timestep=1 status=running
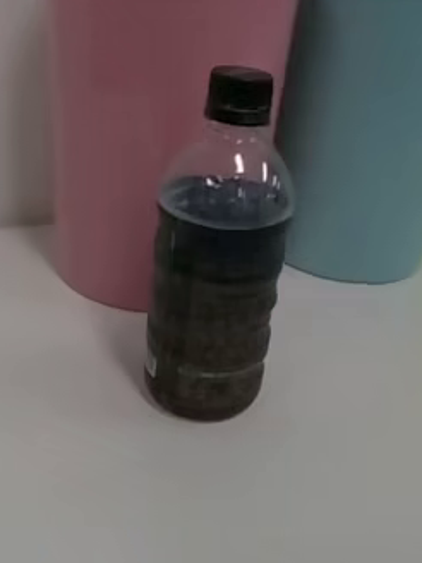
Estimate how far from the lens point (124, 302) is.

46.8 cm

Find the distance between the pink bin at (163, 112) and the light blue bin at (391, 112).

17.2 cm

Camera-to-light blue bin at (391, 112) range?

47.3 cm

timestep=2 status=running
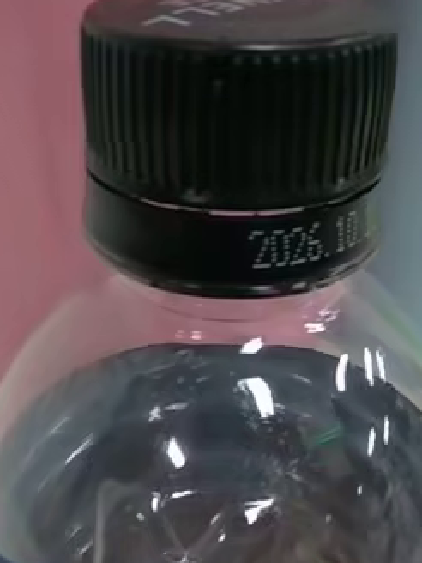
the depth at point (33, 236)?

16.6 cm

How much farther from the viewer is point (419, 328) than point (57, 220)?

11.9 cm

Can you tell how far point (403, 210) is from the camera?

26.1 cm

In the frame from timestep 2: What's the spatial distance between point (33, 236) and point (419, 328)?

17.7 cm

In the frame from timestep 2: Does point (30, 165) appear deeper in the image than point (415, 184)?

no

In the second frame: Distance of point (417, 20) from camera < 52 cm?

yes

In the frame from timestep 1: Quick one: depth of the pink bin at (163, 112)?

40.1 cm

